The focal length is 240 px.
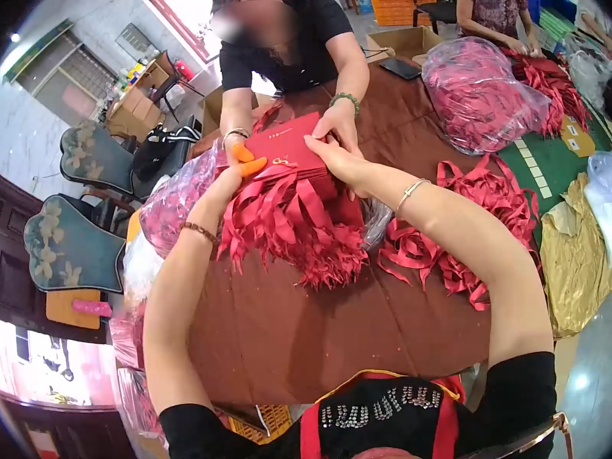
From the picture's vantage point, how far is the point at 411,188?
23.4 centimetres

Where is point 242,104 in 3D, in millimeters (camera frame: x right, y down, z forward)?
(-181, -350, 575)

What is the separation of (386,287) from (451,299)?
14.1cm

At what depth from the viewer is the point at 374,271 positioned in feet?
1.558

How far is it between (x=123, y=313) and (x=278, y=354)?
0.639 metres

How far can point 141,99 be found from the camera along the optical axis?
2359 millimetres

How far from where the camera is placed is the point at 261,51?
0.541 meters

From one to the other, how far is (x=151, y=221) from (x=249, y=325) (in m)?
0.429

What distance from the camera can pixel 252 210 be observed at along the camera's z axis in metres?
0.311

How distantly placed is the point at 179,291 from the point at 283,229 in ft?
0.529

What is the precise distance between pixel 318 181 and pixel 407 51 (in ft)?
4.752

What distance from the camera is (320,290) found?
50.1 centimetres

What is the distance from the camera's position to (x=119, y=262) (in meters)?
1.020

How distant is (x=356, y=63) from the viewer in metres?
0.448

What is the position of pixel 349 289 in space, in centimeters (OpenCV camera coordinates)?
(9.3, 12.8, 48.4)

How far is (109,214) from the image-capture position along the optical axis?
73.03 inches

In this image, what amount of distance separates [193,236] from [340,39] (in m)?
0.576

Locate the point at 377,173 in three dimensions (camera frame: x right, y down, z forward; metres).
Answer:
(0.084, -0.066, 0.263)
